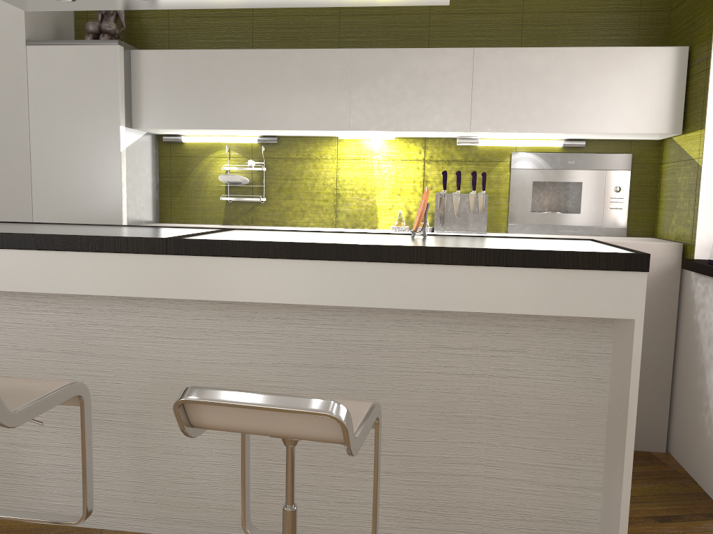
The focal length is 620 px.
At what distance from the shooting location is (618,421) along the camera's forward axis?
1.94 metres

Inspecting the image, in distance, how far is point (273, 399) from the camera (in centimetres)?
131

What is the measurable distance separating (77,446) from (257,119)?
190cm

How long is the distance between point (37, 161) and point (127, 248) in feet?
6.08

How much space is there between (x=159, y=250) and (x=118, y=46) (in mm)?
1860

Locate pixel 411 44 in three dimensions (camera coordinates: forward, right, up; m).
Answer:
(3.56, 0.32, 1.29)

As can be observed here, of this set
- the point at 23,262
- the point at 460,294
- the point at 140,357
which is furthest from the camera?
the point at 140,357

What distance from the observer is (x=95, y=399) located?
229 centimetres

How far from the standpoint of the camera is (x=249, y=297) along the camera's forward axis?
6.43 ft

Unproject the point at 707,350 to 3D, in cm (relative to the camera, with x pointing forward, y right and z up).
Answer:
(280, 159, -38)

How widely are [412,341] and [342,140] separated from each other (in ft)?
6.16

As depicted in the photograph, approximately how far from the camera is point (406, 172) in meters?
3.65

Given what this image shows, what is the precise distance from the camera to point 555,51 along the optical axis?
10.4ft

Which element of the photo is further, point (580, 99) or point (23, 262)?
point (580, 99)

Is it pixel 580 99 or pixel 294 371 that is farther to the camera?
pixel 580 99

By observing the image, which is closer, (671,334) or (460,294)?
(460,294)

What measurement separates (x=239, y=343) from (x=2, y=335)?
3.01 ft

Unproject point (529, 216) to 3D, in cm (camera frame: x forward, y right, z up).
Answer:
(358, 100, 29)

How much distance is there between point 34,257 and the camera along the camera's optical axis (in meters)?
2.04

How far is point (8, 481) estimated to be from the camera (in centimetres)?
238

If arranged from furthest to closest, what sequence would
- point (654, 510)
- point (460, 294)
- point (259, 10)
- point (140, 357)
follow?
point (259, 10) → point (654, 510) → point (140, 357) → point (460, 294)

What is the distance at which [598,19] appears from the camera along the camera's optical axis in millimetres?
3425

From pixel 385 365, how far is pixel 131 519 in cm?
114
